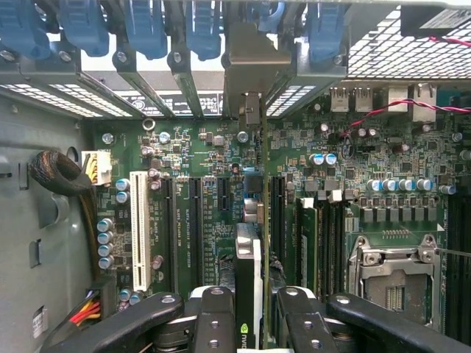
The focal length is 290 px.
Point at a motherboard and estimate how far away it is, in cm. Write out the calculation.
Position in the image: (358, 220)
Edge pixels: (97, 195), (446, 218)
Size in the image = √((446 - 97)² + (218 - 195)²) = 350 px
Actual size ≈ 27.4 cm
Distance = focal length · actual size / size in the image = 290 · 27.4 / 350 = 22.7 cm
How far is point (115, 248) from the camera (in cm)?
21.7
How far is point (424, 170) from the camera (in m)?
0.228
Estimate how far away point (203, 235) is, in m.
0.221
